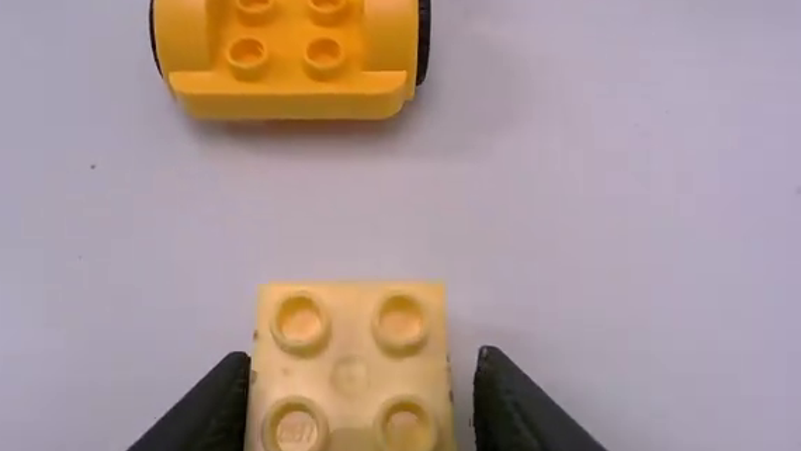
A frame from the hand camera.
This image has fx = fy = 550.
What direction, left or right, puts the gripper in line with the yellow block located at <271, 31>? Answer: left
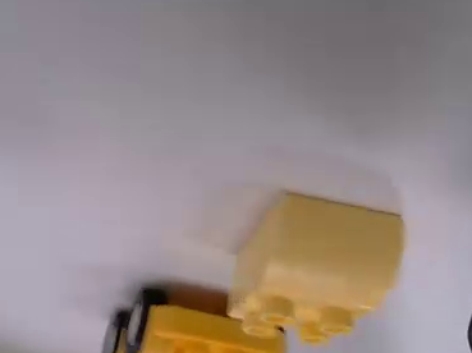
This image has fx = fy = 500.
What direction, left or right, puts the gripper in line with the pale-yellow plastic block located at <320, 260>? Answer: right
